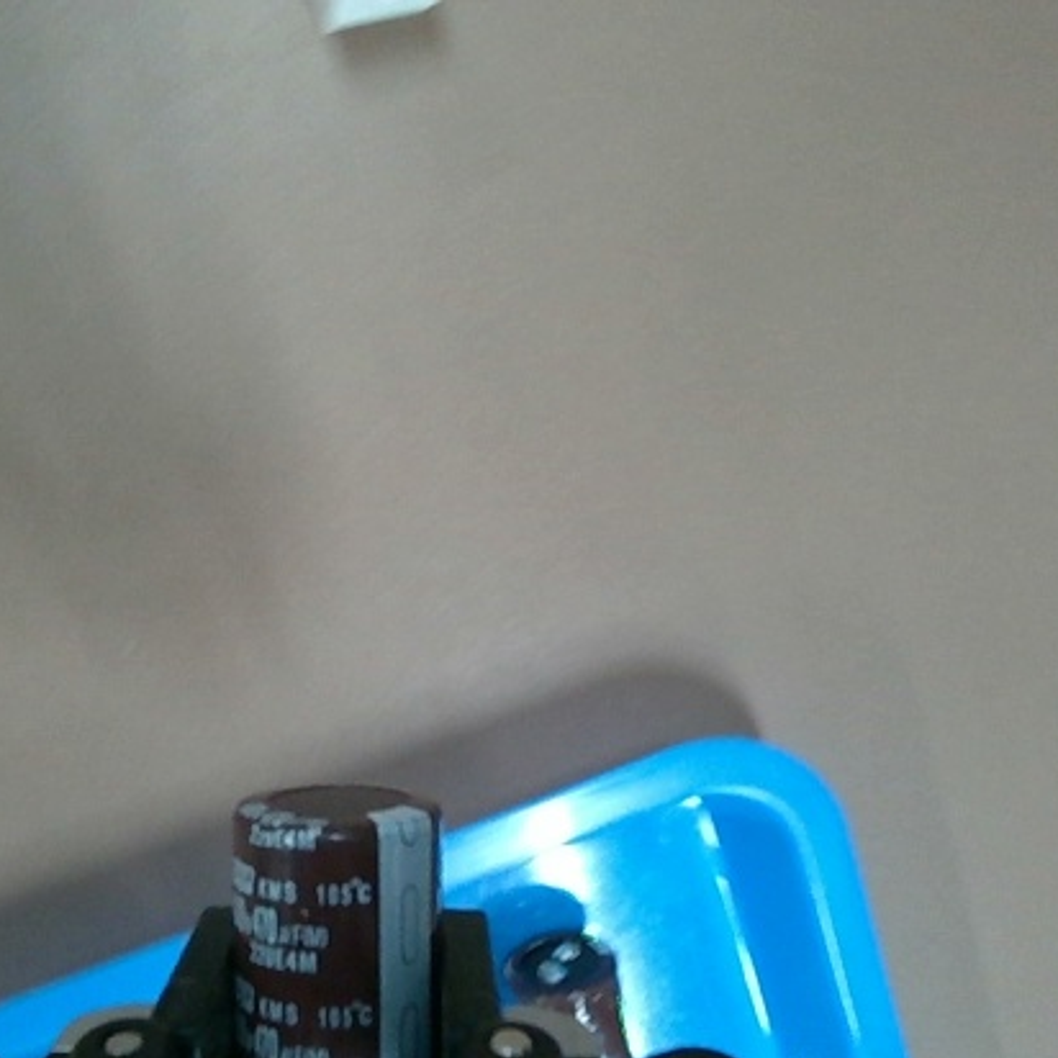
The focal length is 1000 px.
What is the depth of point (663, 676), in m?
0.262
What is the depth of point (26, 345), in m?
0.226
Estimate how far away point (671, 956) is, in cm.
27.6
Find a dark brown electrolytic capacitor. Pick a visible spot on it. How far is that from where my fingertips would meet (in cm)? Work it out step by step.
Where the fingertips would meet: pixel (341, 1003), depth ≈ 16.4 cm
Dark brown electrolytic capacitor: pixel (337, 977), depth ≈ 13.2 cm
Ahead = object depth - fingertip depth = 13.2 - 16.4 = -3.2 cm
Right of the fingertips ≈ 0.2 cm
Down from the fingertips ≈ -1.6 cm
Distance = √(ahead² + right² + down²) = √((-3.2)² + 0.2² + (-1.6)²) = 3.6 cm
